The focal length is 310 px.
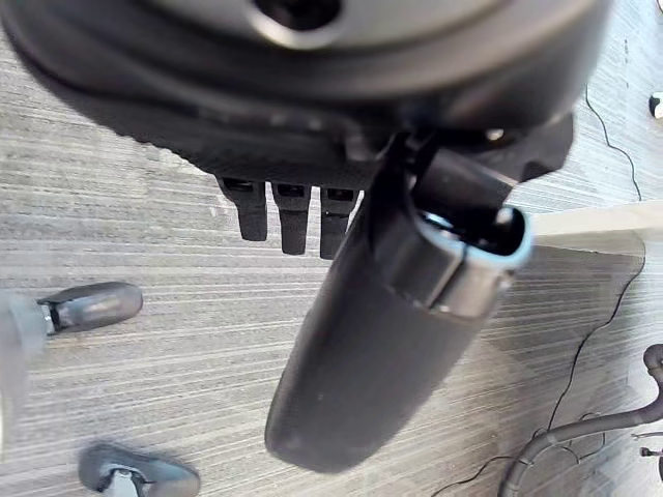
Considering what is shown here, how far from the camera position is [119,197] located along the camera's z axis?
1.819 feet

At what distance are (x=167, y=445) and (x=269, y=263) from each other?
39.1 cm

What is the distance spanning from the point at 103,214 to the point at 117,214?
2.1 centimetres

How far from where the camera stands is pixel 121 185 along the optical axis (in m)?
0.56

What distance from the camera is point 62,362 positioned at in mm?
522

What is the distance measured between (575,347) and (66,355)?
5.159 feet

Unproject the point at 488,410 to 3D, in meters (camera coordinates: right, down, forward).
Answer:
(0.457, 0.479, 1.012)

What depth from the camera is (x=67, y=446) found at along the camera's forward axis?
52.3 centimetres

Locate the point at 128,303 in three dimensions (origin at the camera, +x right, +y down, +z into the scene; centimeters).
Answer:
(-36.7, 7.2, 53.3)

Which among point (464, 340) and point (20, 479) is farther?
point (20, 479)

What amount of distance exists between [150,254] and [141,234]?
38mm

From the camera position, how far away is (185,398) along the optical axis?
604 millimetres

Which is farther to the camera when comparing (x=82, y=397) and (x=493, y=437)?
(x=493, y=437)

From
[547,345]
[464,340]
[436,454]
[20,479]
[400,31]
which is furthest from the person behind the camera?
[547,345]

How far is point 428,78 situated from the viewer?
42mm

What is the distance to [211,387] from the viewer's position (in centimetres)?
62.5

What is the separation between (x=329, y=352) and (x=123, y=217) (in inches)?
24.91

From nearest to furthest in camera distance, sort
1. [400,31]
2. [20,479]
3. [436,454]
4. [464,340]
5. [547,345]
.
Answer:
[400,31] → [464,340] → [20,479] → [436,454] → [547,345]

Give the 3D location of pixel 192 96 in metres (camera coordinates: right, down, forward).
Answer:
(-0.022, -0.024, 0.046)

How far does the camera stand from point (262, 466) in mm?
674

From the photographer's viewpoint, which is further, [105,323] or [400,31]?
[105,323]

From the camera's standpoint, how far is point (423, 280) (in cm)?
5.4

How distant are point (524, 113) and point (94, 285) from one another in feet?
2.18
